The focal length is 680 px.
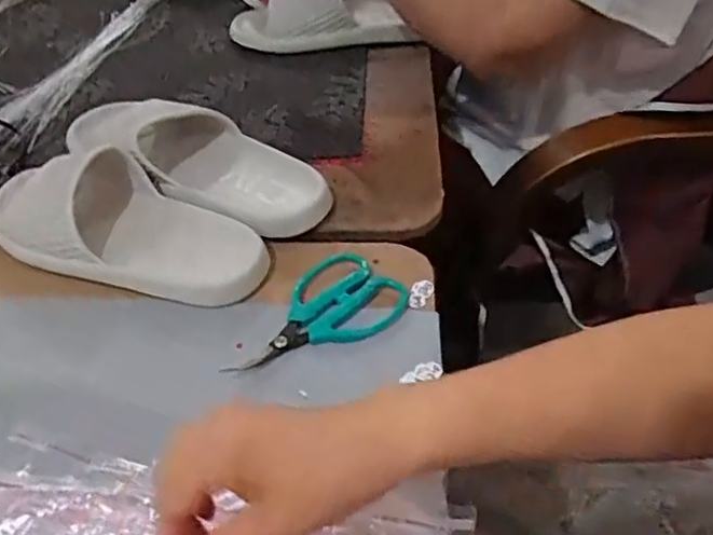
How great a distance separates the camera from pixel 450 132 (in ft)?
3.227

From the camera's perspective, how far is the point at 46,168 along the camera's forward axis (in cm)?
63.4

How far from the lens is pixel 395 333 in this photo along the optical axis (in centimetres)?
50.7

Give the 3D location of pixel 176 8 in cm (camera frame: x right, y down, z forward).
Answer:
(-27.5, -39.5, 101.5)

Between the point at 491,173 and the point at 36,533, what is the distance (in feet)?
2.331

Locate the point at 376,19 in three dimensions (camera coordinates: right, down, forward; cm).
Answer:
(2.6, -31.7, 87.1)

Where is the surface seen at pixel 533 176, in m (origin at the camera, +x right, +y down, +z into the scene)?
(0.215, -0.111, 0.843)

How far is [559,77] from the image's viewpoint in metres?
0.803

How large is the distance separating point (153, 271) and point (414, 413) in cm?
31.5

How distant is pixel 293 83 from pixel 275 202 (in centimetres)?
24.6

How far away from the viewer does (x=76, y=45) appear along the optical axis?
3.105 feet

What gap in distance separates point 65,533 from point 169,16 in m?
0.798

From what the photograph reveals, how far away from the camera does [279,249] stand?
0.579 metres

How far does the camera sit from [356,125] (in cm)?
72.3

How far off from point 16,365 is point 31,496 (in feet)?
0.455

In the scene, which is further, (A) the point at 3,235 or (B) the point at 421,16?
(B) the point at 421,16

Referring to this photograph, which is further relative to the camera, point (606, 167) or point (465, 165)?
point (465, 165)

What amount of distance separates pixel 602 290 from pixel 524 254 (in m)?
0.186

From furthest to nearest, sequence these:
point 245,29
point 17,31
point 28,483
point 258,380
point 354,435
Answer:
point 17,31 > point 245,29 > point 258,380 > point 28,483 > point 354,435

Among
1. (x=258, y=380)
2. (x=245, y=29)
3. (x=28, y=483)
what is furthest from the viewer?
(x=245, y=29)

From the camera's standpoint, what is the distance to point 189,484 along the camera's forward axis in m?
0.299

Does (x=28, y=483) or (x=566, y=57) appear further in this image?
(x=566, y=57)

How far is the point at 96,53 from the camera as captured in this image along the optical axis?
0.906 meters
